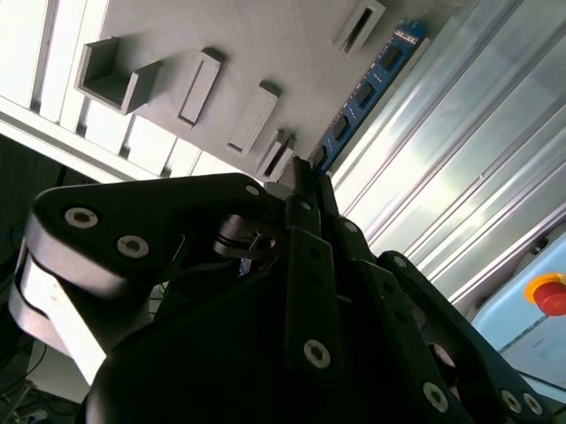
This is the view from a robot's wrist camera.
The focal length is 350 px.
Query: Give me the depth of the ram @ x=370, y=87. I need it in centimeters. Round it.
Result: 14cm
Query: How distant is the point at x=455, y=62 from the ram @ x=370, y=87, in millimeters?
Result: 156mm
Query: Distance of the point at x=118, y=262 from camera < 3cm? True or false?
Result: false
